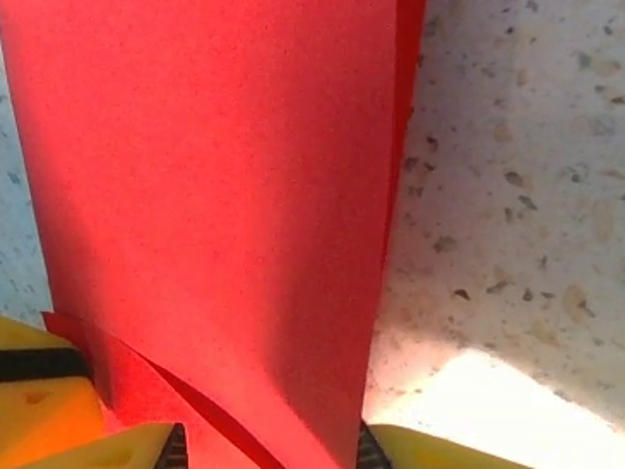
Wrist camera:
### What's the depth of pixel (134, 154) in this frame? Reply in plain English.
Roughly 0.120 metres from the viewpoint.

### Which one is more distant from the lens: pixel (5, 346) or pixel (473, 331)? Reply in plain English.
Looks like pixel (5, 346).

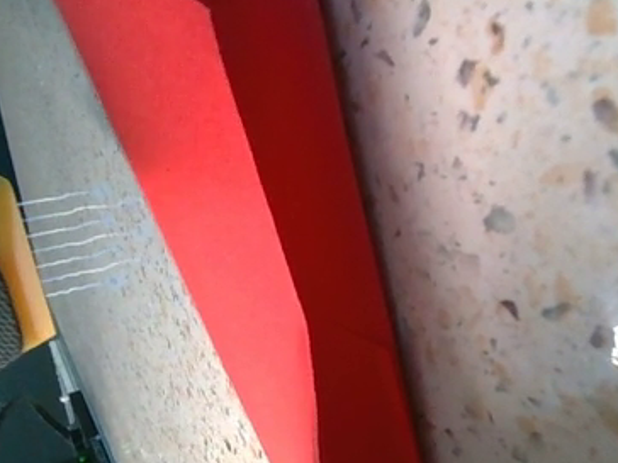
### What's the depth of pixel (421, 77) in this frame? Reply in plain English.
Roughly 0.067 metres from the viewpoint.

### Which one is more distant from the lens: pixel (342, 334) or pixel (77, 375)? Reply in plain English.
Looks like pixel (77, 375).

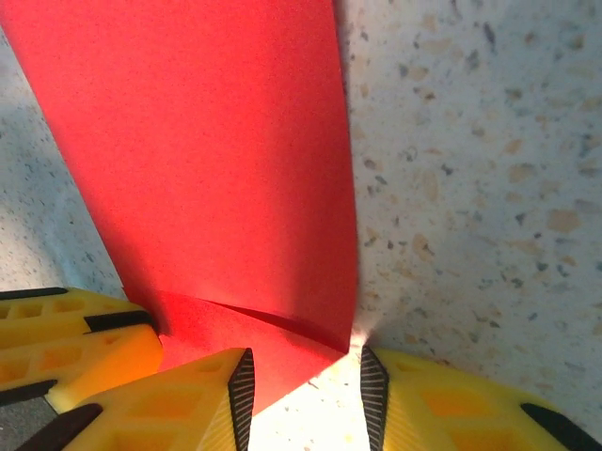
### What's the depth of pixel (167, 54) in this frame? Reply in plain English.
Roughly 0.091 metres from the viewpoint.

### Which one is more distant from the lens: pixel (20, 437) or pixel (103, 223)? Reply in plain English.
Looks like pixel (103, 223).

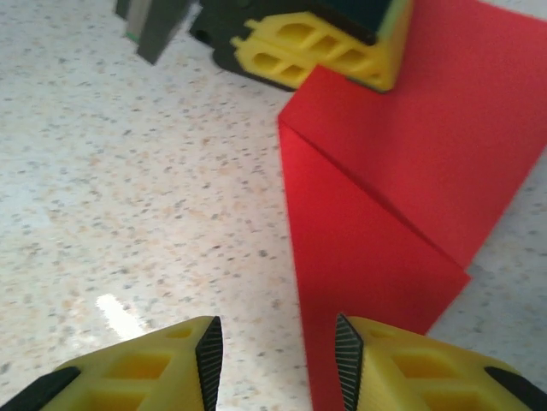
### What's the depth of pixel (209, 378) in this frame? Reply in plain English.
Roughly 0.085 metres from the viewpoint.

### Which one is more distant from the lens: pixel (23, 276) or pixel (344, 110)? Reply in plain English.
Looks like pixel (23, 276).

